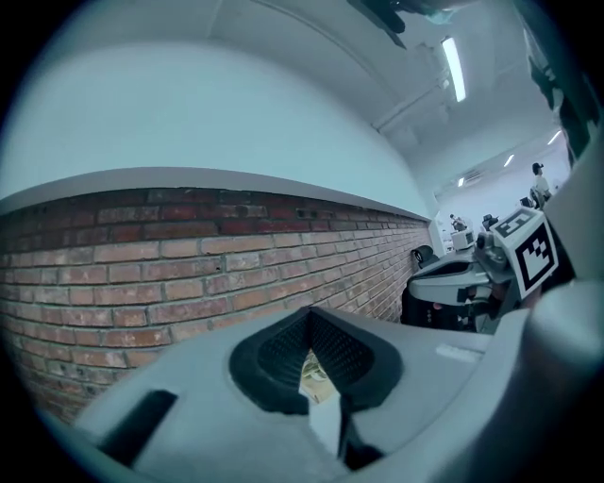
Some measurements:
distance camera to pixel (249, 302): 40.1 centimetres
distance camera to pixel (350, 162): 73.9 centimetres
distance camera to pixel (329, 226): 69.4 centimetres
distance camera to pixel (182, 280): 31.3 centimetres
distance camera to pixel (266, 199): 53.4 centimetres
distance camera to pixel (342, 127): 86.7 centimetres
